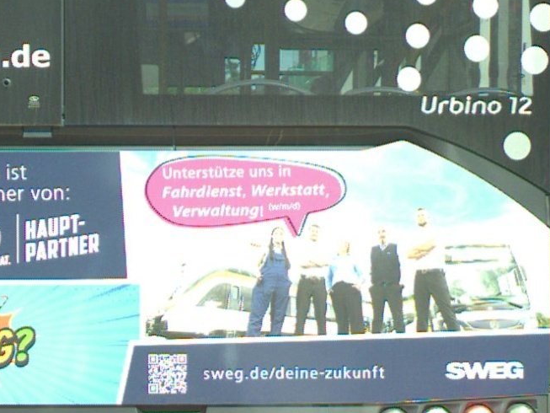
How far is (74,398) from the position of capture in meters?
9.07

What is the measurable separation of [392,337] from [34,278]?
114 centimetres

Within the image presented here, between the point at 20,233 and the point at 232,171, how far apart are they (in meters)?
0.72

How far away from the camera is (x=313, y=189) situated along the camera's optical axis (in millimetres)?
9070

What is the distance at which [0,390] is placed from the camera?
9039 millimetres

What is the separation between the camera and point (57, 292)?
9.02 metres

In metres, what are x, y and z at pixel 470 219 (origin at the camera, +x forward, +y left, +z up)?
(9.14, -0.62, -0.04)

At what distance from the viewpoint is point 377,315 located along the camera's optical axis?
356 inches

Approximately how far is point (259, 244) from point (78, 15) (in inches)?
35.7

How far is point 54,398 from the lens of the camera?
9.06 meters

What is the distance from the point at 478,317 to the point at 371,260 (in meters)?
0.38

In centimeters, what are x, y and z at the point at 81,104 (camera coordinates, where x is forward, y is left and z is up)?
(904, 61, 32)

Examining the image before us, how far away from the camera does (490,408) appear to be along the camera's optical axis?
9.14 metres

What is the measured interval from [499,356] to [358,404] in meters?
0.47

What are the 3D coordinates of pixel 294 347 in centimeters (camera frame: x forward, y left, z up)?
(905, -6, -44)

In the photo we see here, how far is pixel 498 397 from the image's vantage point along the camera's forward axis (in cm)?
911

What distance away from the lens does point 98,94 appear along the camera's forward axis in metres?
9.03
